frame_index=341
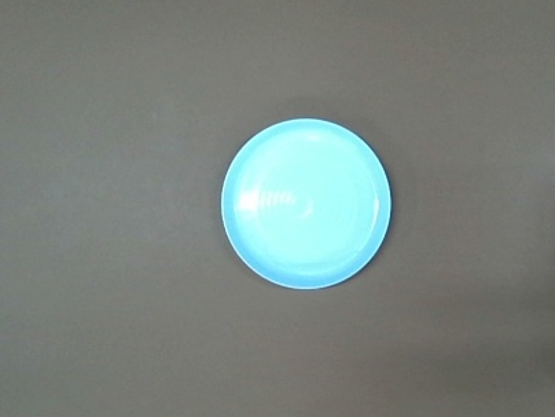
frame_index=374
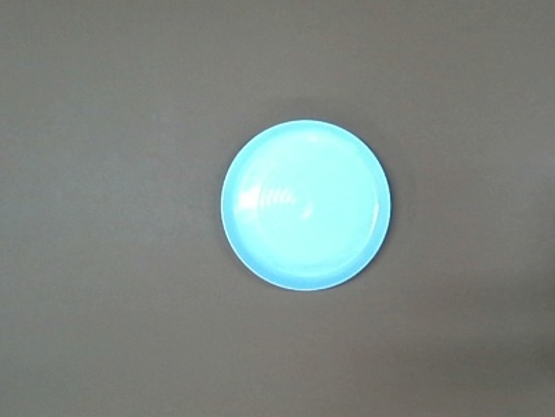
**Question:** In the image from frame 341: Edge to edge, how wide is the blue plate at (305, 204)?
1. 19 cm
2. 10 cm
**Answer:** 1. 19 cm

